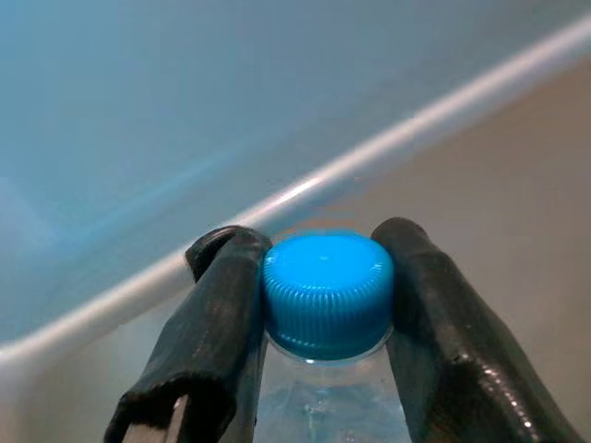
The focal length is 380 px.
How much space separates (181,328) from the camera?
6.1 centimetres

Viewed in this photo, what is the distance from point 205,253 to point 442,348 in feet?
0.191

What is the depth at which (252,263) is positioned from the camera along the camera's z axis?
0.254ft

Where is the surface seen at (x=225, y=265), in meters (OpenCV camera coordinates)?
(-0.014, 0.010, 0.075)

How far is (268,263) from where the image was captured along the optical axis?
82 millimetres

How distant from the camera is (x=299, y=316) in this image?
74 mm

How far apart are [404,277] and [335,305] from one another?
0.015 m

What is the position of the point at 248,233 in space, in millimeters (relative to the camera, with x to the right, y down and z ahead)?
(-11, 4, 92)

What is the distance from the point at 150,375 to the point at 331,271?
38 millimetres

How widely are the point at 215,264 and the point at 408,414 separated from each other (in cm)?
4.8

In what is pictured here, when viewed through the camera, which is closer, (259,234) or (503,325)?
(503,325)

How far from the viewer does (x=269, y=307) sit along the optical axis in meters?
0.077

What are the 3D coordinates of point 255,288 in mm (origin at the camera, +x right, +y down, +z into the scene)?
(-8, 14, 72)

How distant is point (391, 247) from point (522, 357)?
3.4cm

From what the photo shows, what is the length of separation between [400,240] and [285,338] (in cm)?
3.3

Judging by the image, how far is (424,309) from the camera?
2.55 inches

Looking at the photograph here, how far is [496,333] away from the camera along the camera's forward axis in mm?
59

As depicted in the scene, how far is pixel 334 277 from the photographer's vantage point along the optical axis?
76mm

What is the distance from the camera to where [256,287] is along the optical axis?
0.239 feet
